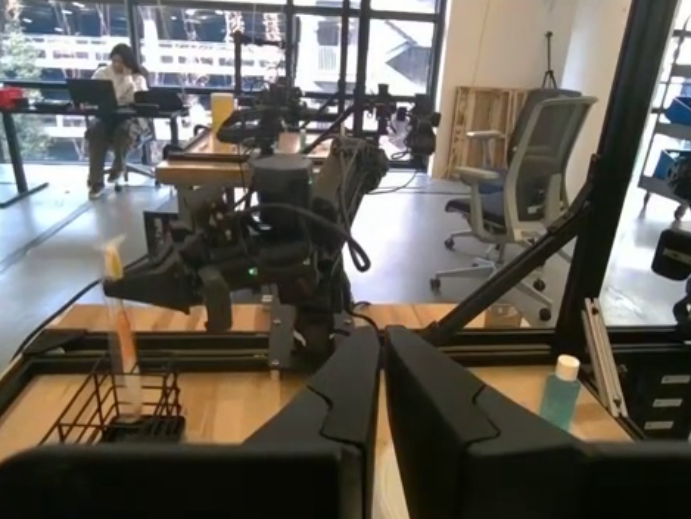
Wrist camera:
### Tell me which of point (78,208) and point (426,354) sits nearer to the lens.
Point (426,354), by the look of it.

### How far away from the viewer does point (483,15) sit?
Its depth is about 4.08 m.

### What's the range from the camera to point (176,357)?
Roughly 0.64 m from the viewpoint.

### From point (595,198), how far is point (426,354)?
It comes to 0.59 m.

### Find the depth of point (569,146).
Depth: 2.38 m.

